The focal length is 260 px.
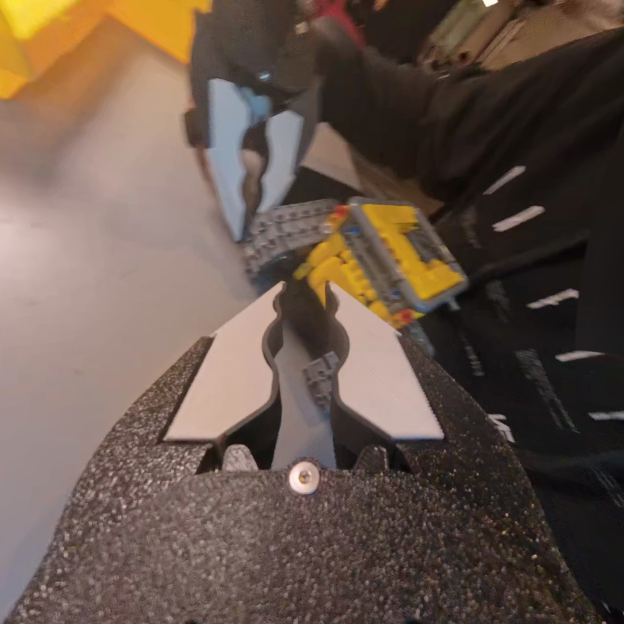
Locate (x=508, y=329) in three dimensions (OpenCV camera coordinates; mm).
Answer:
(201, 18, 269)

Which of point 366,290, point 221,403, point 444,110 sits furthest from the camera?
point 444,110

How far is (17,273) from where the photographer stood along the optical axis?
14.6 centimetres

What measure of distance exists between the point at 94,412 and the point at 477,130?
0.433 metres

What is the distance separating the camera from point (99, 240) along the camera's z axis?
18.0 centimetres

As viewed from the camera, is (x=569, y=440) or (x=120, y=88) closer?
(x=569, y=440)

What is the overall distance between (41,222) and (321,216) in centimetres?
18.6

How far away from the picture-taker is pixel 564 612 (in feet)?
0.131

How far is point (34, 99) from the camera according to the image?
20.0 centimetres

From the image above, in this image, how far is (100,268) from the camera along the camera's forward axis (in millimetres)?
172

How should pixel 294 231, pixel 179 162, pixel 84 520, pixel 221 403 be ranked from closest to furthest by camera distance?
pixel 84 520
pixel 221 403
pixel 294 231
pixel 179 162

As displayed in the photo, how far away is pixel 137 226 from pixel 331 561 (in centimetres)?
23.4

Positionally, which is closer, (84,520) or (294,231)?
(84,520)

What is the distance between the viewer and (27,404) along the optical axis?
0.414 ft

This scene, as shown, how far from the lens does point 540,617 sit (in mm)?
37

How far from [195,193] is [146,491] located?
0.257 metres

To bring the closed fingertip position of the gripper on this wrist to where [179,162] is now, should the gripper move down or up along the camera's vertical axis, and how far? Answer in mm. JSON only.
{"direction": "up", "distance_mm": 130}

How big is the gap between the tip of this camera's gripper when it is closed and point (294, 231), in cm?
6.7

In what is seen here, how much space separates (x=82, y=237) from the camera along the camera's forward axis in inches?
6.85

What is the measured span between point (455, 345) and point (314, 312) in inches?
7.08

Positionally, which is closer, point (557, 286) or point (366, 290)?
point (366, 290)

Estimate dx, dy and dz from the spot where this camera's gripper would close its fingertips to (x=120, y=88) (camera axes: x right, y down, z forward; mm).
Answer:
(-187, -204, 103)

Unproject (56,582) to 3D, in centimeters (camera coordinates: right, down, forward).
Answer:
(-4.1, 4.4, 4.2)

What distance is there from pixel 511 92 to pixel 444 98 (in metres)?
0.069

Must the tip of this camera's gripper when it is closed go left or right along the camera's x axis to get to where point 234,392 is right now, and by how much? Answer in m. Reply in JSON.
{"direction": "left", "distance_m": 0.022}

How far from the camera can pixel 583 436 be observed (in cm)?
20.9

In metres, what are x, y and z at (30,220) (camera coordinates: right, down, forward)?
(-0.174, -0.057, 0.162)
